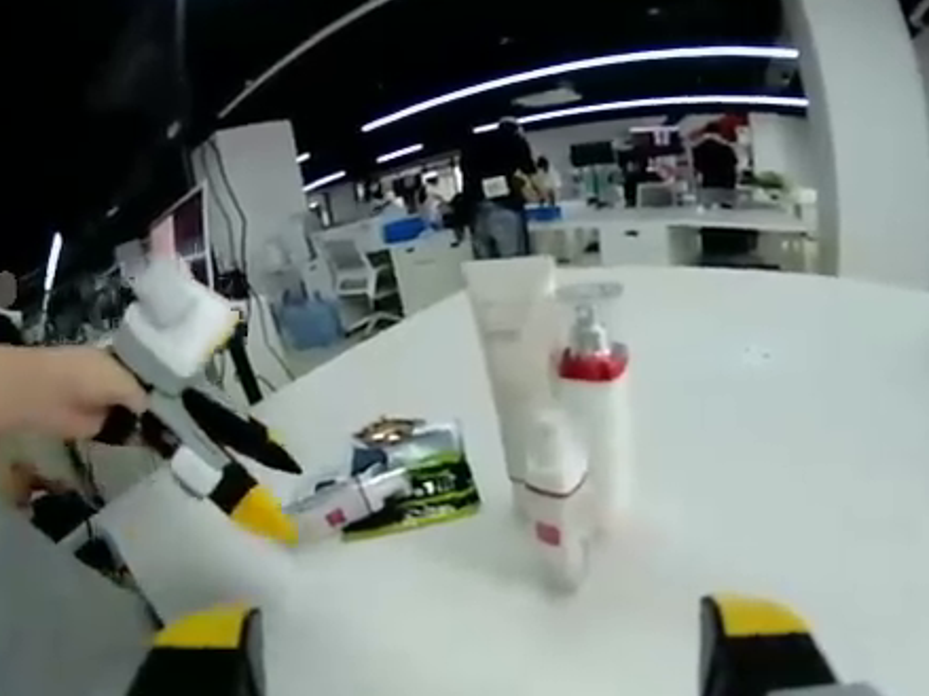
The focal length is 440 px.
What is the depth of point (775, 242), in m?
2.462
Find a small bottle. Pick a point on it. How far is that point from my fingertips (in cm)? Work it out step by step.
Where the fingertips would meet: pixel (517, 590), depth ≈ 12.8 cm
Small bottle: pixel (557, 460), depth ≈ 21.6 cm
Ahead = object depth - fingertip depth = 21.6 - 12.8 = 8.8 cm
Right of the fingertips ≈ 2.6 cm
Down from the fingertips ≈ -3.1 cm
Straight-line distance = √(ahead² + right² + down²) = √(8.8² + 2.6² + (-3.1)²) = 9.7 cm
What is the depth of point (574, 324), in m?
0.247
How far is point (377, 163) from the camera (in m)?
4.782
